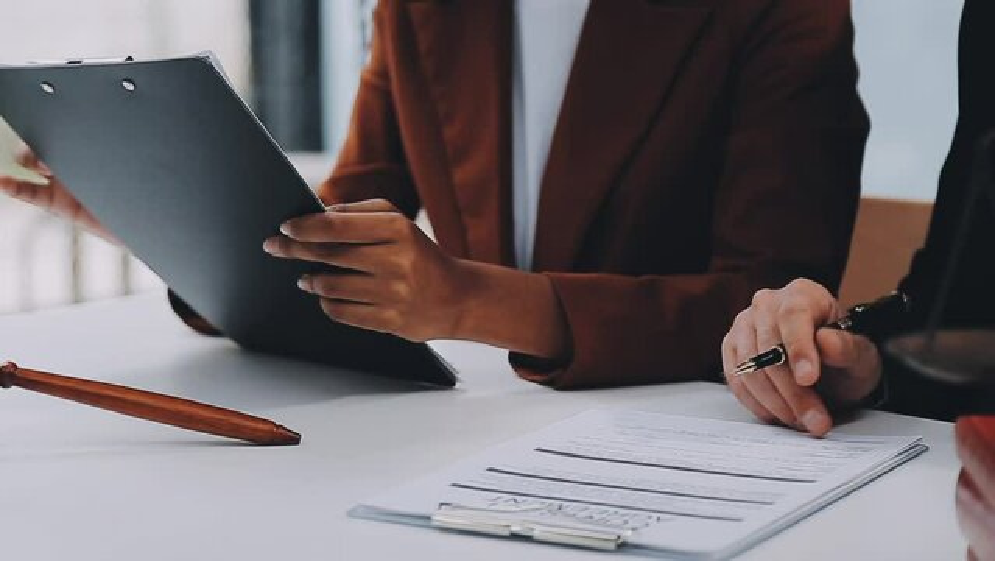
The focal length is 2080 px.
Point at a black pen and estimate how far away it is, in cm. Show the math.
Pixel: (847, 323)
Opposite edges: (734, 373), (908, 301)
Span in pixels = sqrt((908 - 734)^2 + (373 - 301)^2) = 188 px
Physical span ≈ 12.7 cm
Distance = focal length * physical span / span in pixels = 2080 * 12.7 / 188 = 140.5 cm
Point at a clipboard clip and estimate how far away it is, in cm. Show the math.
Pixel: (525, 527)
Opposite edges: (432, 515), (625, 541)
Span in pixels = sqrt((625 - 432)^2 + (541 - 515)^2) = 195 px
Physical span ≈ 10.8 cm
Distance = focal length * physical span / span in pixels = 2080 * 10.8 / 195 = 115.2 cm
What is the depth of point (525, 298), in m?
1.534
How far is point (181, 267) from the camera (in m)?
1.543
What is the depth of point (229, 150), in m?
1.353
